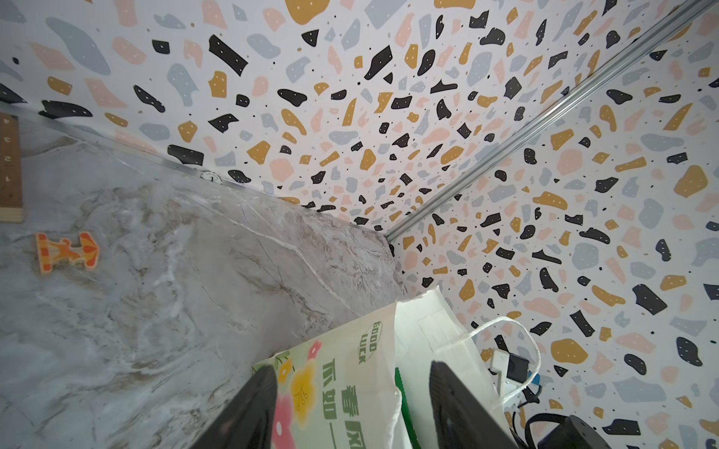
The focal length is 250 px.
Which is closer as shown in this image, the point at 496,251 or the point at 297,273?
the point at 297,273

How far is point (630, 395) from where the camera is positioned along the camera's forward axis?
528mm

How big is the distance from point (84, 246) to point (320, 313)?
353 millimetres

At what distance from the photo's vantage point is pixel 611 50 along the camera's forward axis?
1.907 feet

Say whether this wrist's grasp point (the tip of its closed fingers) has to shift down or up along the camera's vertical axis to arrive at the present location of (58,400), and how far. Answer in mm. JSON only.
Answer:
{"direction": "down", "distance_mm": 90}

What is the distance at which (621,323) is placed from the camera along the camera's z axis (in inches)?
21.78

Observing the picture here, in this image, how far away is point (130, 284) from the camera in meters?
0.314

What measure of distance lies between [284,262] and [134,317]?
24.4cm

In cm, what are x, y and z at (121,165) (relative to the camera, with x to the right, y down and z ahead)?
(-35.2, -10.2, 37.9)

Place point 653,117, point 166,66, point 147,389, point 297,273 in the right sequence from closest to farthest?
point 147,389
point 166,66
point 297,273
point 653,117

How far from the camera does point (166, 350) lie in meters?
0.306

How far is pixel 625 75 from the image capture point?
605 mm

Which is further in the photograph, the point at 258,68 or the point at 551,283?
the point at 551,283

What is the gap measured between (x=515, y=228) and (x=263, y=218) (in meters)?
0.668

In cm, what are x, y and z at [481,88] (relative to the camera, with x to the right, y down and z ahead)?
(27.8, -30.6, 55.6)

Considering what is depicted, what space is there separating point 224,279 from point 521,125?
2.656 ft

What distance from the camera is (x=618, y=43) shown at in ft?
1.886

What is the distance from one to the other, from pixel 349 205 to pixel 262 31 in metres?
0.443

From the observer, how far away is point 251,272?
443 millimetres

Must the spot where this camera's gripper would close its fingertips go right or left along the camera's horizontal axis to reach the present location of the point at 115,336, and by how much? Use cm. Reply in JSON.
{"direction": "left", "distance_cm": 26.6}

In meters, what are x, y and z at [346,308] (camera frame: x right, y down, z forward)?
(-0.019, 0.150, 0.568)

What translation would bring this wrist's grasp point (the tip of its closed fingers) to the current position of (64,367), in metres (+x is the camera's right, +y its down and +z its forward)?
(-0.283, 0.067, 0.151)

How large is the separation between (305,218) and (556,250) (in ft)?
2.109

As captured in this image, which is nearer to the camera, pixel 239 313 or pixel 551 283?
pixel 239 313

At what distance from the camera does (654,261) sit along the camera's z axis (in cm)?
54.1

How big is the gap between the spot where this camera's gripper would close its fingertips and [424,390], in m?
0.204

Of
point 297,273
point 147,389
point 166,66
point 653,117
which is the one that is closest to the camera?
point 147,389
